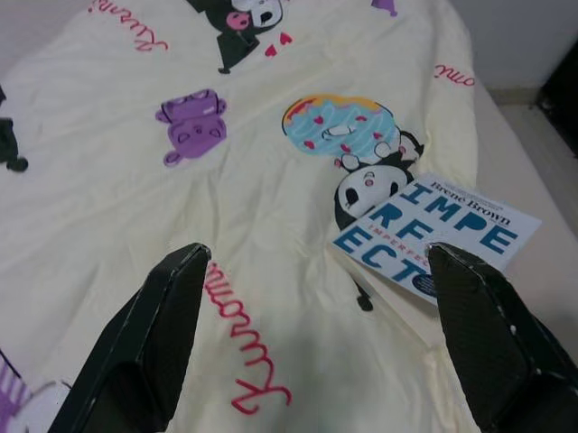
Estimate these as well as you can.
Has pixel x=7, y=106 got more than 840 mm of space between it and the camera? (yes/no) no
What is the distance between the camera and pixel x=5, y=101? 429 mm
Tell me the distance between pixel x=5, y=101 and pixel x=400, y=232. 480 mm
Determine whether pixel x=234, y=97 is located at a distance greater than 200 mm from the camera. (yes/no) yes
Measure the straight-line distance from pixel x=234, y=97 to pixel x=397, y=236. 278 mm
Estimate how far from the lens pixel x=146, y=86 is. 483 mm
